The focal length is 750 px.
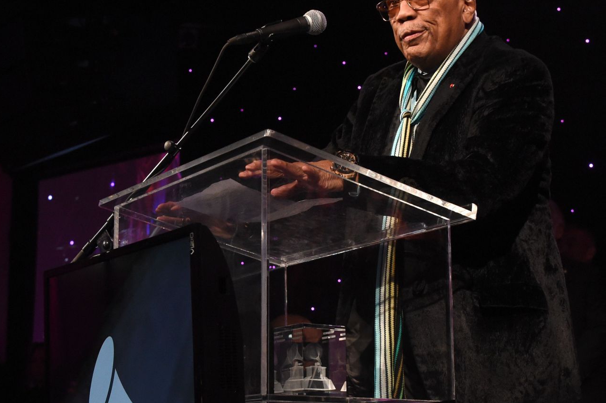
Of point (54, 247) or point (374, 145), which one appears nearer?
point (374, 145)

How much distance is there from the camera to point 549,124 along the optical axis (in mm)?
1424

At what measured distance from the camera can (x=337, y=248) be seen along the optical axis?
1.28m

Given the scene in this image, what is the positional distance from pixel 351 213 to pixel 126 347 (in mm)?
397

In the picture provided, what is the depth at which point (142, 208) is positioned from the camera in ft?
4.32

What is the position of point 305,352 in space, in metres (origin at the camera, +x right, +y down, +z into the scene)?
(0.00, 0.23, 1.14)

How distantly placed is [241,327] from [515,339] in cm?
57

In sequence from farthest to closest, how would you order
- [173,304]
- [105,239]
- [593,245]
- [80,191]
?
[80,191] → [593,245] → [105,239] → [173,304]

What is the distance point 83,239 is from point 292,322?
6.41 meters

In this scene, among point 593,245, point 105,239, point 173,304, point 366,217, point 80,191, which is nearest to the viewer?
point 173,304

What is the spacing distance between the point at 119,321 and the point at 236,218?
23cm

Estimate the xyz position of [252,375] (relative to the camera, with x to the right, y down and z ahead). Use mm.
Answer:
(-67, 230, 989)

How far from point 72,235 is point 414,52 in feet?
20.9

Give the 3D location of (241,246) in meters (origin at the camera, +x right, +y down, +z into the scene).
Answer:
(-0.09, 0.07, 1.12)

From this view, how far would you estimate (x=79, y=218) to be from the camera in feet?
24.4

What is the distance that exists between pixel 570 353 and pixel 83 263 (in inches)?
34.4

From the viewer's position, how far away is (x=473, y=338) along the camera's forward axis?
1.31 metres

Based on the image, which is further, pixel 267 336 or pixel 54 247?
pixel 54 247

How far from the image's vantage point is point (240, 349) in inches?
36.4

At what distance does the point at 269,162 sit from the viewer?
3.32 feet

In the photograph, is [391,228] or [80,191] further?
[80,191]

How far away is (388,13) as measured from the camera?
175cm

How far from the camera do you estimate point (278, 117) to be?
194 inches
